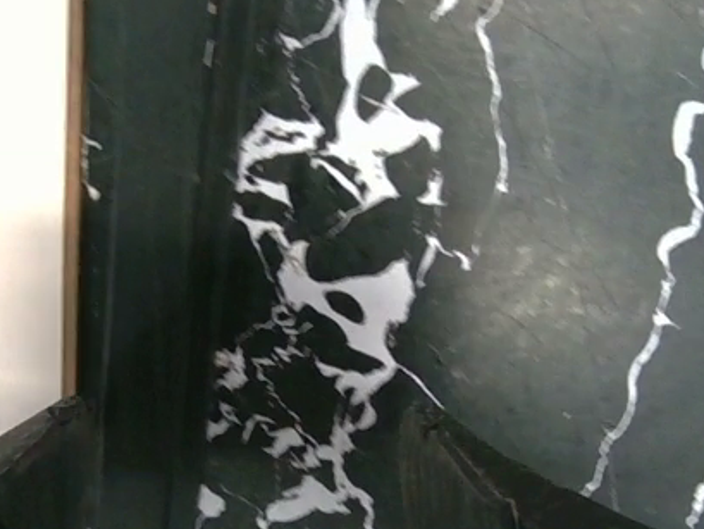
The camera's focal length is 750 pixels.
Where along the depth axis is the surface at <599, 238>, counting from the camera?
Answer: 0.153 m
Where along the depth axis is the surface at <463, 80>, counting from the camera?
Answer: 0.143 m
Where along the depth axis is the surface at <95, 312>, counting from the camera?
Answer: 0.155 m
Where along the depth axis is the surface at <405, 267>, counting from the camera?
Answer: 0.154 m
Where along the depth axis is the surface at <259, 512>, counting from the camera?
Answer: 0.172 m
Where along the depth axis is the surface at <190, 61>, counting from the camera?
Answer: 0.140 m
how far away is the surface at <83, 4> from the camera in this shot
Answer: 0.136 m
